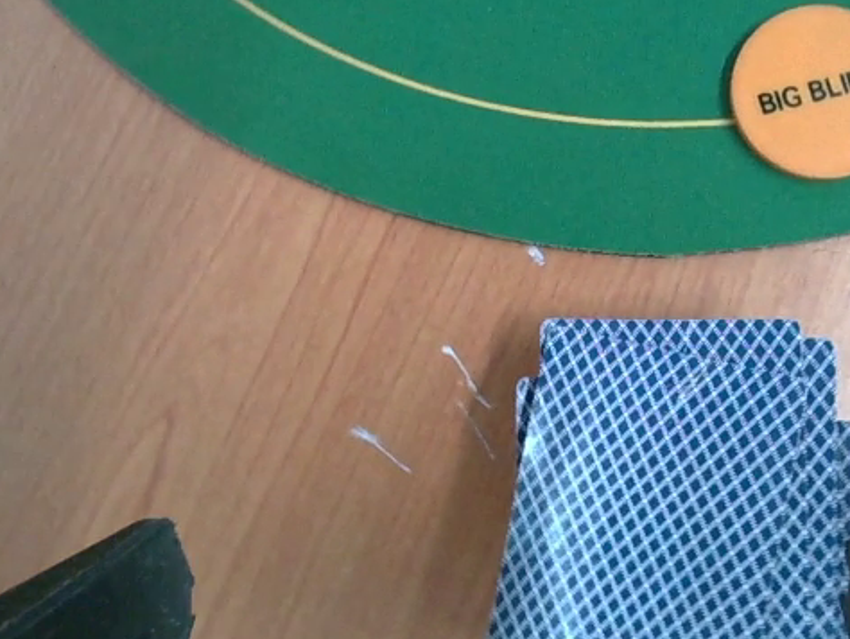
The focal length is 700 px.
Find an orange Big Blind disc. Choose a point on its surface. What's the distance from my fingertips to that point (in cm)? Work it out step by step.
Where the fingertips would meet: pixel (515, 564), depth ≈ 9.5 cm
Orange Big Blind disc: pixel (820, 79), depth ≈ 18.9 cm
Ahead = object depth − fingertip depth = 18.9 − 9.5 = 9.4 cm
Right of the fingertips ≈ 8.4 cm
Down from the fingertips ≈ -9.6 cm
Distance = √(ahead² + right² + down²) = √(9.4² + 8.4² + (-9.6)²) = 15.8 cm
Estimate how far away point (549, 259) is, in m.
0.19
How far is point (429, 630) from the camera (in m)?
0.18
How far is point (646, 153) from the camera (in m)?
0.19
